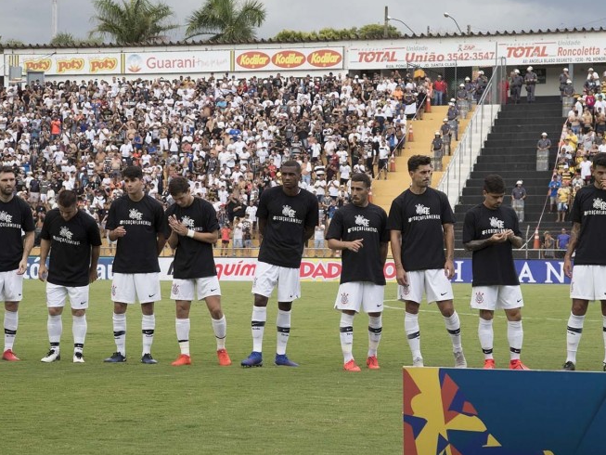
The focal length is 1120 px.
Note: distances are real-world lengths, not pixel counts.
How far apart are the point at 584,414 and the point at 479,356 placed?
8008 millimetres

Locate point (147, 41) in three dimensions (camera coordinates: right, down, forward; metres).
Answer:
(-9.10, -10.86, 65.47)

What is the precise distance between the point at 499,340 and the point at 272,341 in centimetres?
348

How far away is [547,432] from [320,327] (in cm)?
1262

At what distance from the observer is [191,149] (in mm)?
45905

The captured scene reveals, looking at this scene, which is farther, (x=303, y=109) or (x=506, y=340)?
(x=303, y=109)

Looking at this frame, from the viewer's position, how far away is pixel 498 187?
12.6 m

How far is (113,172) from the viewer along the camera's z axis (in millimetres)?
44748

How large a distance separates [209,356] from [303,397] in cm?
443

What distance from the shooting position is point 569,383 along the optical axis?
7.05 meters

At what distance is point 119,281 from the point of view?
13671 mm

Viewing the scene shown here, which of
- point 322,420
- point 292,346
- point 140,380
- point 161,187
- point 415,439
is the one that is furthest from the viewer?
point 161,187

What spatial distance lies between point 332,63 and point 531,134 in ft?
46.4

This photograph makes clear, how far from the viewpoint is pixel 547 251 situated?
33.6 metres

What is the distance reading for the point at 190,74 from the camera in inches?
2265

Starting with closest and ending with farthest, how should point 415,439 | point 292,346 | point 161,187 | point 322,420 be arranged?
point 415,439 < point 322,420 < point 292,346 < point 161,187

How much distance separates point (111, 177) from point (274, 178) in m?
7.07

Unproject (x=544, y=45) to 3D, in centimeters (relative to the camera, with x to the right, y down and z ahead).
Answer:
(1093, -822, 5088)

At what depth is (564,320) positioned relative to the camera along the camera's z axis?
2087 centimetres

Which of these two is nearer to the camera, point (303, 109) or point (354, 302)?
point (354, 302)

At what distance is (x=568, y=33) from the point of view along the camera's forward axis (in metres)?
50.5

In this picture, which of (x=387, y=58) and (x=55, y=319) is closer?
(x=55, y=319)

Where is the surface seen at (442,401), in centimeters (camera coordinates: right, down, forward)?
(90, 113, 728)
